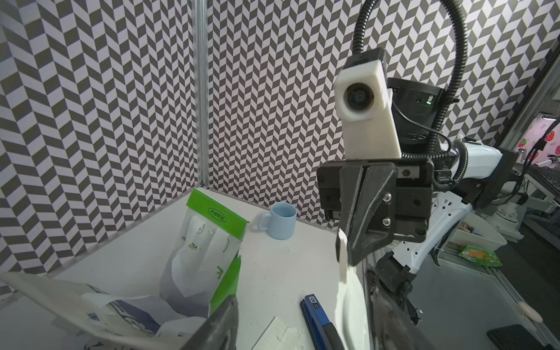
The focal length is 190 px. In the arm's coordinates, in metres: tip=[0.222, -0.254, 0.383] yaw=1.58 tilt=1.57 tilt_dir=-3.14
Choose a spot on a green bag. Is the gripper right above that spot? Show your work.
Green bag: at (211, 242)
Where the gripper would land: below the image
Offset right in the image ≈ -0.114 m
Offset up in the image ≈ 0.190 m
Image right, in the arm's axes = (cos(yaw), sin(yaw)) = (cos(1.58), sin(1.58)) = (-0.009, 1.000)
Image up, in the arm's axes = (-sin(yaw), cos(yaw)) = (-1.000, -0.009)
Move = offset right × image right + offset up × image up = -0.114 × (-0.009, 1.000) + 0.190 × (-1.000, -0.009) = (-0.189, -0.116) m
New position = tip + move = (0.222, -0.254) + (-0.189, -0.116) = (0.033, -0.370) m
Distance to move = √((-0.189)² + (-0.116)²) = 0.222 m
Lined up (within 0.02 m)? 0.222 ≥ 0.02, so no
